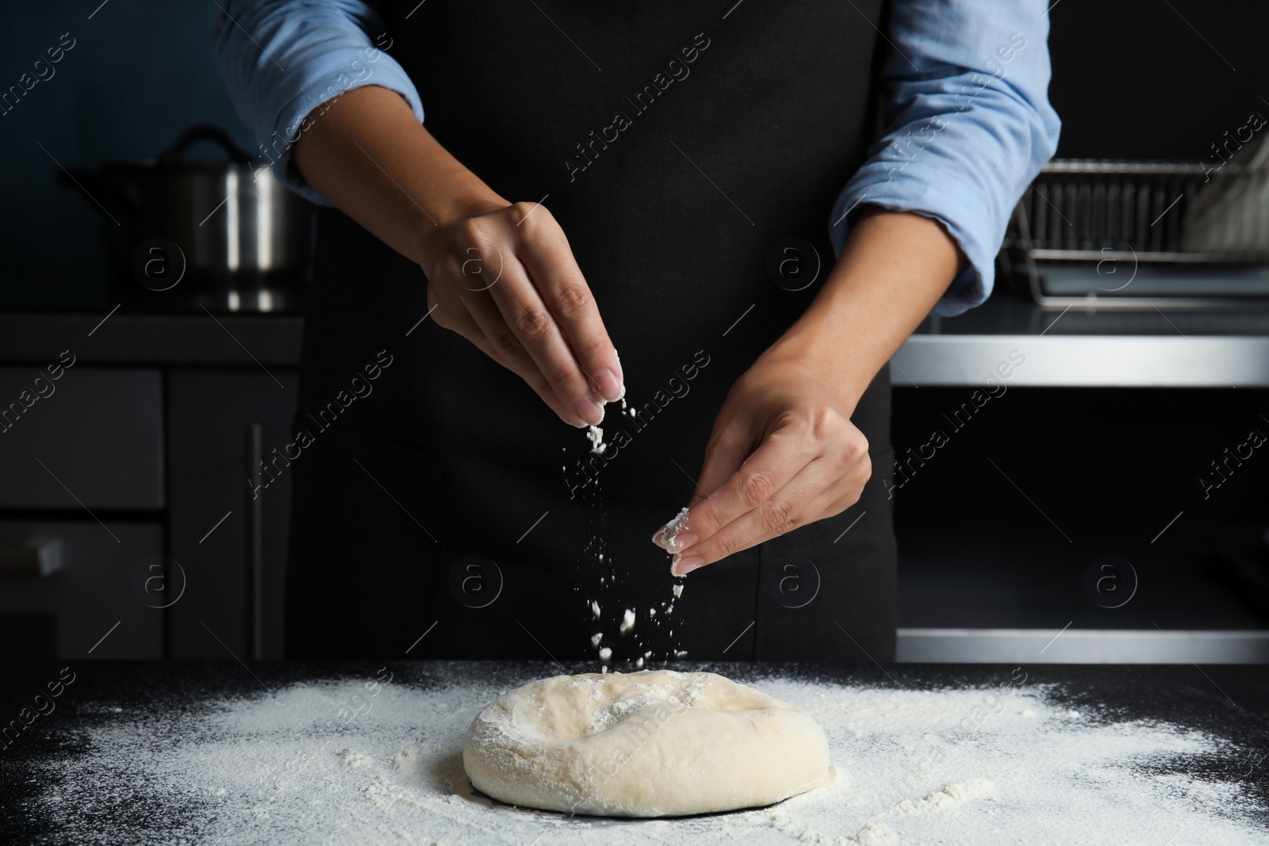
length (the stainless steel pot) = 28 cm.
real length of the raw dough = 21 cm.
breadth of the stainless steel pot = 20 cm.
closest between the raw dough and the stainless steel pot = The raw dough.
